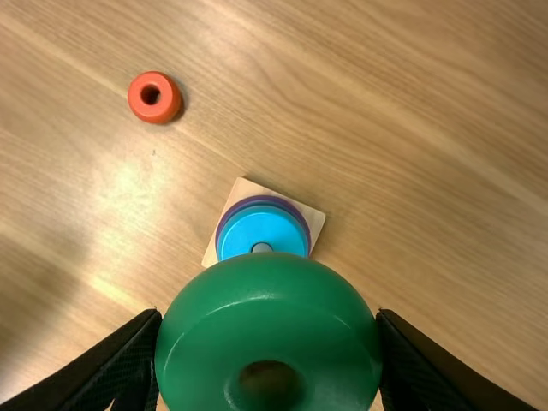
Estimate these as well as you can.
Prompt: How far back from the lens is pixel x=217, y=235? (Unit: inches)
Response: 10.0

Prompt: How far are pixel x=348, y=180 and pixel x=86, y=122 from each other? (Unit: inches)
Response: 9.5

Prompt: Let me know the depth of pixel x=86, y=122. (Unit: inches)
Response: 11.7

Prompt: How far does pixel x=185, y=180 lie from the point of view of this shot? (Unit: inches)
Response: 11.8

